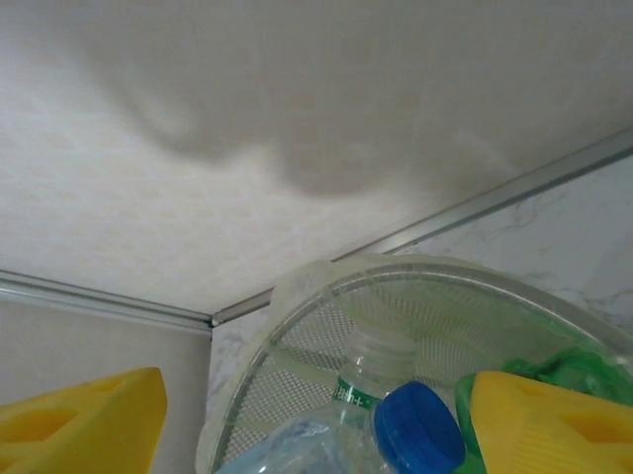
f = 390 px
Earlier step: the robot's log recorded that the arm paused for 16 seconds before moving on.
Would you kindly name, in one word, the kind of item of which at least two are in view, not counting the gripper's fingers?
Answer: Bottles
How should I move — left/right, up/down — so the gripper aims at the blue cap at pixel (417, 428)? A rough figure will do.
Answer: 3 centimeters to the right, 4 centimeters down.
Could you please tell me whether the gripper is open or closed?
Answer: The gripper is open.
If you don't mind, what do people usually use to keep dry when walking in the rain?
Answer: An umbrella or raincoat
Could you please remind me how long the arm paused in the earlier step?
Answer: The arm paused for 16 seconds.
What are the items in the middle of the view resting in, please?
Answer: A round mesh-sided bin
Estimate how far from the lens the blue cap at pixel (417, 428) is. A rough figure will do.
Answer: 13 centimeters.
